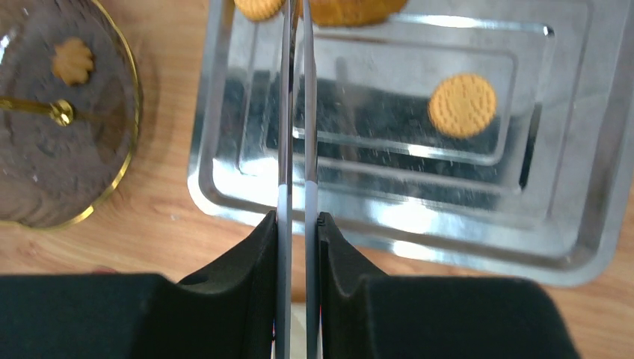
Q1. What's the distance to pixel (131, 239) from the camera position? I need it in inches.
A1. 12.8

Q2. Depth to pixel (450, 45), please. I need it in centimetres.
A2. 25.8

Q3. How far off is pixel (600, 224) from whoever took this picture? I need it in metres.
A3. 0.241

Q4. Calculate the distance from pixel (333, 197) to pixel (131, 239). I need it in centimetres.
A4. 21.2

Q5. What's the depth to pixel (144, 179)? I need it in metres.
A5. 0.319

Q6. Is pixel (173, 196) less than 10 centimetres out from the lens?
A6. No.

